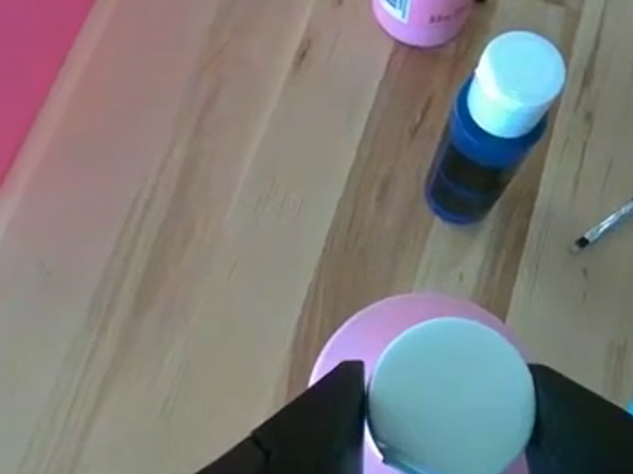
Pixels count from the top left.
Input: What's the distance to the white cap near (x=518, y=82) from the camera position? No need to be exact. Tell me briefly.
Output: Estimated at 7 in.
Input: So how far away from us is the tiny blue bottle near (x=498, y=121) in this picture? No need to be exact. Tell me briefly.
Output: Depth: 8 in.
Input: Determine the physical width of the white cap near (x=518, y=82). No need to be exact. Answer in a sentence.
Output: That'd be about 1 in.
